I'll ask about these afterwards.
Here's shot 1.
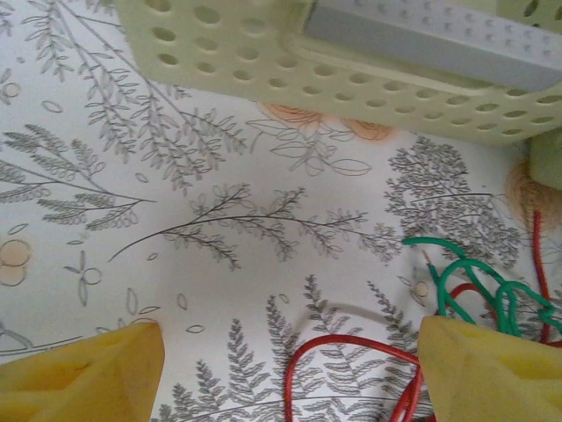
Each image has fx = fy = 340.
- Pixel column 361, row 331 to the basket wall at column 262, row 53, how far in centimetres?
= 12.3
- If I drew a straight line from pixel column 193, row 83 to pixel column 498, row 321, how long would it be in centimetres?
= 17.9
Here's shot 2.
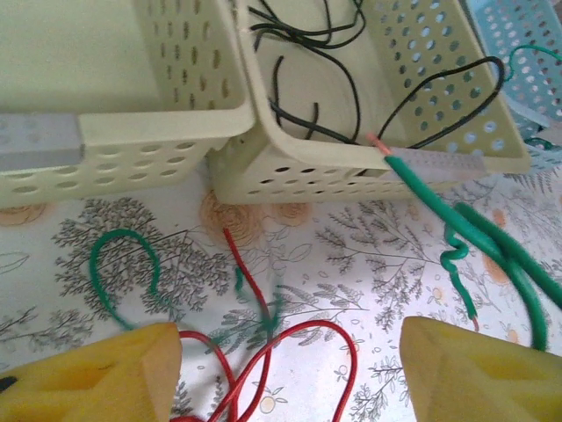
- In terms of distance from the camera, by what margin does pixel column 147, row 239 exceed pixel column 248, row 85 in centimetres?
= 4.3
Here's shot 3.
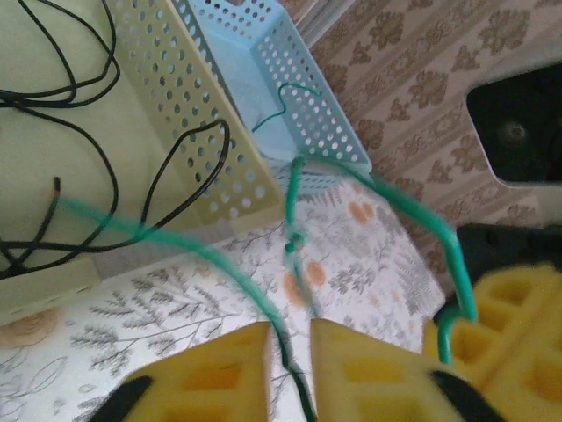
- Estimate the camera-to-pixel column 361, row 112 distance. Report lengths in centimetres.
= 69.3
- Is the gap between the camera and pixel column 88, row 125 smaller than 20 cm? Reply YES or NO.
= NO
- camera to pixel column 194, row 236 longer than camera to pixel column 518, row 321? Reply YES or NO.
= YES
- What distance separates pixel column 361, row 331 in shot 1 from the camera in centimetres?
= 15.4
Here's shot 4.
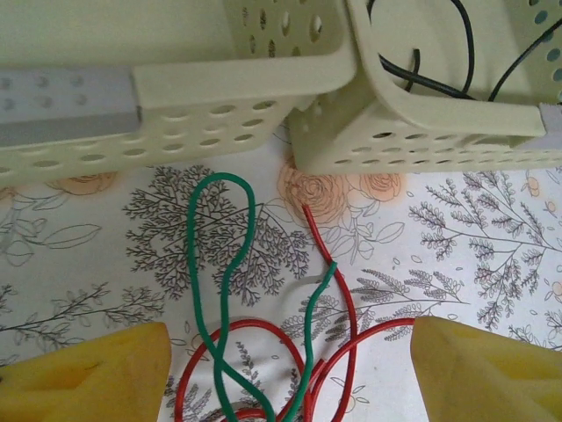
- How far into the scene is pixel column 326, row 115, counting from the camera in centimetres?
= 12.8
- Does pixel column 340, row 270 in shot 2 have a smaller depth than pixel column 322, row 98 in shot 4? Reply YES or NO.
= NO
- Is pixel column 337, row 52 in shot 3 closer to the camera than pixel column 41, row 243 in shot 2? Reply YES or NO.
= NO
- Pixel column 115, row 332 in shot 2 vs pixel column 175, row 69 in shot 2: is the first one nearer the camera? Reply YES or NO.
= YES
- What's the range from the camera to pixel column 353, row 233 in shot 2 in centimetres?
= 24.5
